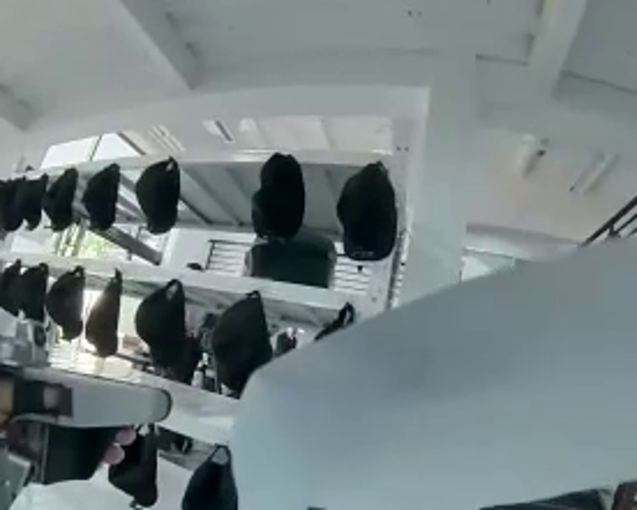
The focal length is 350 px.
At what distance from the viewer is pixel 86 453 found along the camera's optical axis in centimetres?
20.8

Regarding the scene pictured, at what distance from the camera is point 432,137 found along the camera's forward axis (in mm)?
1489

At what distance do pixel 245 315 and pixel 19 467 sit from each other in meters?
0.678

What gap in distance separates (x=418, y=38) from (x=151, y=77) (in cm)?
166.6

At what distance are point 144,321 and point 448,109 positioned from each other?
4.921 feet

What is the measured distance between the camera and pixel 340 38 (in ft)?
5.782

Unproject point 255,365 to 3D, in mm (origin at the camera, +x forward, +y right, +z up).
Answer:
(806, -156, -267)

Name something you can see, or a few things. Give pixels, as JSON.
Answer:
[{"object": "sheet", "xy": [543, 349]}]

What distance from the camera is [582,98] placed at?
147.5 centimetres

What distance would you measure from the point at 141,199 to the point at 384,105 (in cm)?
130.6

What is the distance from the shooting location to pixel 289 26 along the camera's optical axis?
5.708 feet

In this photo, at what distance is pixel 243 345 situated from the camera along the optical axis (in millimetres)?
794

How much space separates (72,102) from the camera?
2425 mm

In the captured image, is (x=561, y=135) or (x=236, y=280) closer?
(x=236, y=280)

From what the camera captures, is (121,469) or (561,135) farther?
(561,135)

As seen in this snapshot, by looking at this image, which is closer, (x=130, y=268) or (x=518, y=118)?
(x=130, y=268)

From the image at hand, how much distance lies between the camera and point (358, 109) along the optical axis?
1.876 meters

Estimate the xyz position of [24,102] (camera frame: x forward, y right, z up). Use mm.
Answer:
(2468, -2487, 1475)
